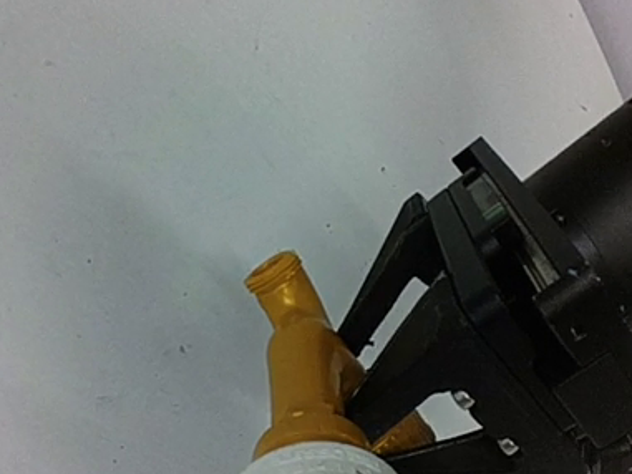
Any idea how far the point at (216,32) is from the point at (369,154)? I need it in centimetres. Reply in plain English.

The distance separating the point at (216,32) and the point at (369,154) is roughly 12.7 centimetres.

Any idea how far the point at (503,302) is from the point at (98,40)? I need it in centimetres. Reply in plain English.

The distance separating the point at (503,302) and the point at (98,40) is roughly 22.9 centimetres.

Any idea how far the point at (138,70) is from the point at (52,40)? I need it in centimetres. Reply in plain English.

The distance separating the point at (138,70) and the point at (52,40) is roughly 4.7 centimetres.

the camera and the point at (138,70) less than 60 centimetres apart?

Yes

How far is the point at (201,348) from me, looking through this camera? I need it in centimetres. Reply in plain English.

The distance between the lens and the point at (201,348) is 30.1 centimetres.

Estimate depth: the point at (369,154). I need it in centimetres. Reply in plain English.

The estimated depth of the point at (369,154) from the camera is 36.4 centimetres.

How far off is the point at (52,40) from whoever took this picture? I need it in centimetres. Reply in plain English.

The depth of the point at (52,40) is 24.0 centimetres.

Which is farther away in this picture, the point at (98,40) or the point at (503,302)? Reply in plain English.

Of the point at (98,40) and the point at (503,302), the one sitting further away is the point at (98,40).

